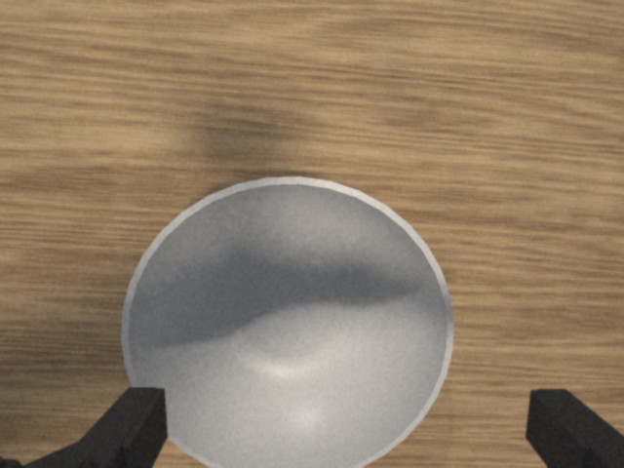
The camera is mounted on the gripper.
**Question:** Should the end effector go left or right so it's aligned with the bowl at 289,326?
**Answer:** Confirmed: left.

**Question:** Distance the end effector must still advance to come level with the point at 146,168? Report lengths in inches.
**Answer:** 4.7 in more.

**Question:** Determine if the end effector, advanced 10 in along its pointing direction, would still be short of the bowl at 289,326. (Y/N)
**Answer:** N.

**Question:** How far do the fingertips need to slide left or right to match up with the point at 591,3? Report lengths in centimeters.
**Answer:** 12.9 cm right, more or less.

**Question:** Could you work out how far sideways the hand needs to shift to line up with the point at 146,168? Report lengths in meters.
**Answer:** Something like 0.093 m left.

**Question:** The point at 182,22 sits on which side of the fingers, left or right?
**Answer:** Left, as far as I can tell.

